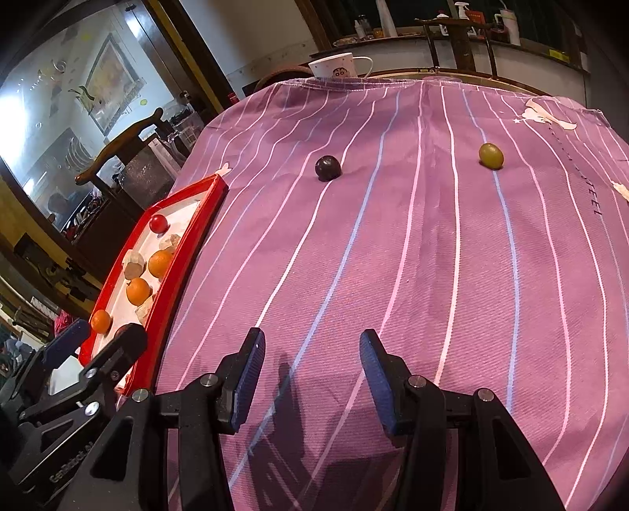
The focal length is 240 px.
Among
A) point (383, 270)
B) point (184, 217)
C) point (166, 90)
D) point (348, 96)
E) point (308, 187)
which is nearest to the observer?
point (383, 270)

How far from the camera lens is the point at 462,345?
0.110 metres

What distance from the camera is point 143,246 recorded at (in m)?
0.352

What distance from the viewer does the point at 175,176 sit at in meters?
0.471

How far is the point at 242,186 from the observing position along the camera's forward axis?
0.312 meters

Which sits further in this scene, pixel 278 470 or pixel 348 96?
pixel 348 96

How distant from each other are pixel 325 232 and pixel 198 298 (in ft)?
0.437

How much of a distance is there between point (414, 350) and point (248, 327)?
0.117m

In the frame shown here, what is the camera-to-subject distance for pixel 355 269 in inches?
6.66

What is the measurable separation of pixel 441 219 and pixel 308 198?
0.132 metres

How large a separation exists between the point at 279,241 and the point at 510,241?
0.191 meters

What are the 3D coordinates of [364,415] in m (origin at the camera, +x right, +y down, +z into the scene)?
(0.029, 0.077, 0.111)

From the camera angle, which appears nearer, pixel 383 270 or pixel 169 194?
pixel 383 270

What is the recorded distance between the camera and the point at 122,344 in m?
0.096

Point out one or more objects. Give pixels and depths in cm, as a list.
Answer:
- green fruit [491, 155]: 16.5 cm
- dark purple fruit [328, 167]: 23.4 cm

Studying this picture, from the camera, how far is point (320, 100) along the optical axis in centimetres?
42.7

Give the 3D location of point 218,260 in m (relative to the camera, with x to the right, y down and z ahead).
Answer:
(-0.094, -0.011, 0.232)

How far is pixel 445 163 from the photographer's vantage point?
19.5cm
